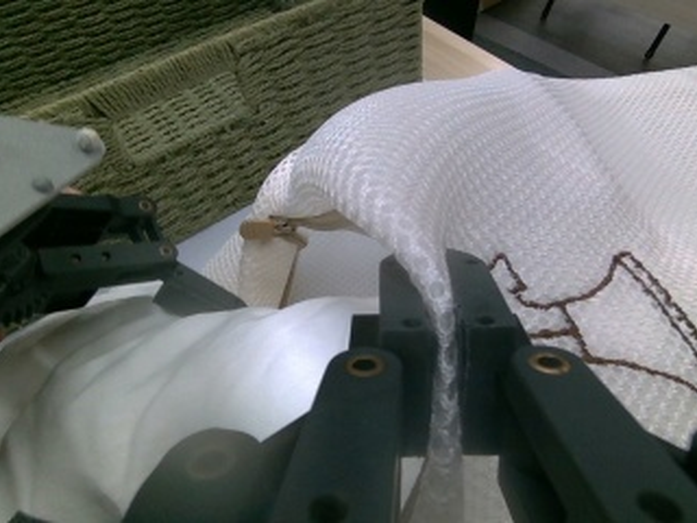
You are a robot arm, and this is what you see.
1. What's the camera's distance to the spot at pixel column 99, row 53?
19.0 in.
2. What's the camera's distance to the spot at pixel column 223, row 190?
13.6 in.
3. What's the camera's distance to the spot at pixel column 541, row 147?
7.4 in.
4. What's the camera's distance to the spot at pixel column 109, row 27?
18.6 in.
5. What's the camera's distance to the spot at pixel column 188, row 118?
11.8 in.
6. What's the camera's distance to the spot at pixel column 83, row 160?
5.3 in.
